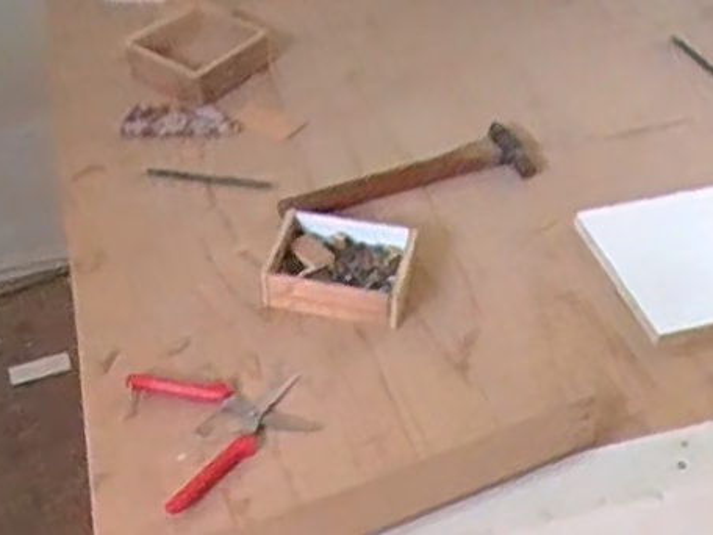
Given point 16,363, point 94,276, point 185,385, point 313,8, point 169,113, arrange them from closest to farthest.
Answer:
point 185,385, point 94,276, point 169,113, point 313,8, point 16,363

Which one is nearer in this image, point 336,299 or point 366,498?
point 366,498

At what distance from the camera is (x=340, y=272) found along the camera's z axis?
933mm

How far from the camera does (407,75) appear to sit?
117.9cm

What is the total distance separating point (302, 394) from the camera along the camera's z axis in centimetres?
85.4

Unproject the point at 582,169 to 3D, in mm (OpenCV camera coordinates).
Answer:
(265, -115, 1087)

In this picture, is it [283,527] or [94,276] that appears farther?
[94,276]

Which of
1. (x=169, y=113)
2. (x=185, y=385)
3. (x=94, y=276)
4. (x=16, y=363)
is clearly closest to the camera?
(x=185, y=385)

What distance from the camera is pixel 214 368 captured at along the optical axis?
87.8 centimetres

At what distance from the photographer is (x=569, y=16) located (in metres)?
1.35

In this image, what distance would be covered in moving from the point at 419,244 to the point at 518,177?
0.18 metres

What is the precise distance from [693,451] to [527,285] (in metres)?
0.23

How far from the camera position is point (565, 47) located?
1316 millimetres

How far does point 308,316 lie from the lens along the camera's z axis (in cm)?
91.1

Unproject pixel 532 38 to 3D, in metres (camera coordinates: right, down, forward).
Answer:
(0.252, -0.328, 1.326)

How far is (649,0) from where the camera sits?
135.6 cm

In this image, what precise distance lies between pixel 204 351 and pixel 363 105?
0.41 m

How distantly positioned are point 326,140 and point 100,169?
0.898ft

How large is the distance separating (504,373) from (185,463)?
296 mm

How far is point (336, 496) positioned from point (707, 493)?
30.6 centimetres

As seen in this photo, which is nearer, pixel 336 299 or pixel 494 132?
pixel 336 299

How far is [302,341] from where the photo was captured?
894mm

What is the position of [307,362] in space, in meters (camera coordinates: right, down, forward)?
(-0.047, 0.090, 0.879)
